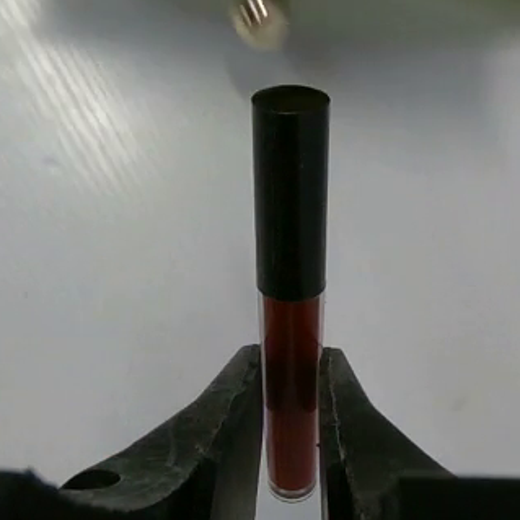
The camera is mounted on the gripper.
From the image, the width of the black-and-red makeup stick near (289,114) is estimated at 12 millimetres.
The camera is separated from the black-and-red makeup stick near (289,114) by 103 millimetres.
